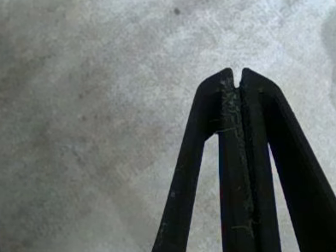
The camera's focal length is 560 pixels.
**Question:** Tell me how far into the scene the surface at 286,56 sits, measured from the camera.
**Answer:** approximately 757 mm

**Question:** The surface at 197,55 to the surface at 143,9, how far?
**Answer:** approximately 103 mm

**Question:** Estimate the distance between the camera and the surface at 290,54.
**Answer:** approximately 758 mm

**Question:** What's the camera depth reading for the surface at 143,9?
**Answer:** approximately 788 mm

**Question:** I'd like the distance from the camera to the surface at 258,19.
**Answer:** approximately 773 mm

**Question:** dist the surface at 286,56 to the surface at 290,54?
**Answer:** approximately 6 mm

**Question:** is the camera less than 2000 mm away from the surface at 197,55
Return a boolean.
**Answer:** true

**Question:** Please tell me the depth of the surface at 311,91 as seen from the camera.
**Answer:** approximately 743 mm

